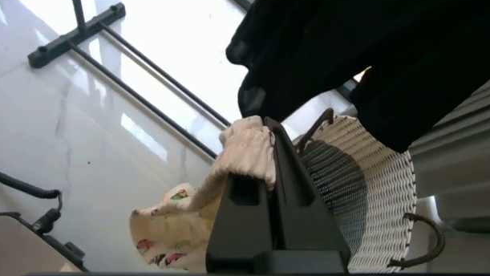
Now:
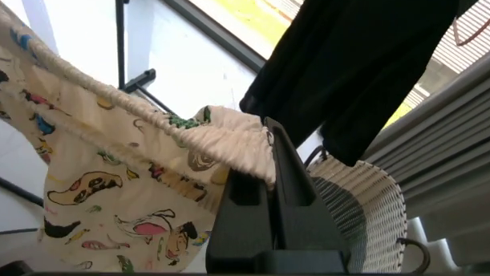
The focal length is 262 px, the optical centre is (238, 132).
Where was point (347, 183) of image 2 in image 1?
[350, 147]
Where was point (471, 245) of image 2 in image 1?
[461, 203]
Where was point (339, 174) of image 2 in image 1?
[342, 138]
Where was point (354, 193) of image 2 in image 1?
[355, 158]
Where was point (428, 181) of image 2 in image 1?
[432, 142]
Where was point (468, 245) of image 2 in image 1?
[458, 202]
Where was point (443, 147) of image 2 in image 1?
[457, 106]
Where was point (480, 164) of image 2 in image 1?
out of view
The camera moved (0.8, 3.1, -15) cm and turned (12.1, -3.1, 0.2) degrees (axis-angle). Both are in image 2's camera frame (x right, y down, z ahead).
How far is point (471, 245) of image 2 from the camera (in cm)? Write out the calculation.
In image 1: (461, 203)
Lens distortion: too large to triangulate
Depth: about 113.5 cm
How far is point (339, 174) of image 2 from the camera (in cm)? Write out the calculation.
In image 1: (342, 138)
Lens distortion: small
With the camera's turn undone = (342, 138) rotated by (-12.1, 3.1, -0.2) degrees = (362, 195)
Parallax in x = 362 - 339 = 23 px
Pixels from centre = 362 - 238 = 124 px
Depth = (focal length * move right - pixels from centre * move ahead) / parallax = (262 * 0.8 - 124 * (-15)) / 23 = (209.6 - (-1860)) / 23 = 2069.6 / 23 = 90.0 cm
